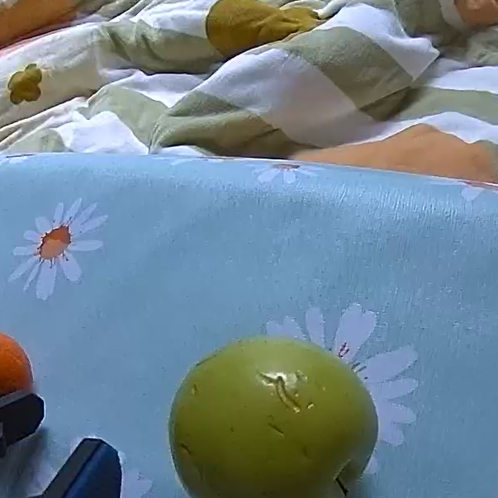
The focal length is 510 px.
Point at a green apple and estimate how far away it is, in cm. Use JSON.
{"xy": [273, 436], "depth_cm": 11.0}
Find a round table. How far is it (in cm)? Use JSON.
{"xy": [390, 258], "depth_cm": 18.5}
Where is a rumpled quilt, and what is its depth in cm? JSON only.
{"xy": [348, 35], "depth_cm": 45.2}
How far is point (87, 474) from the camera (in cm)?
9.8
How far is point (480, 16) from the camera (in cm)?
53.6
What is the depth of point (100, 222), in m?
0.22
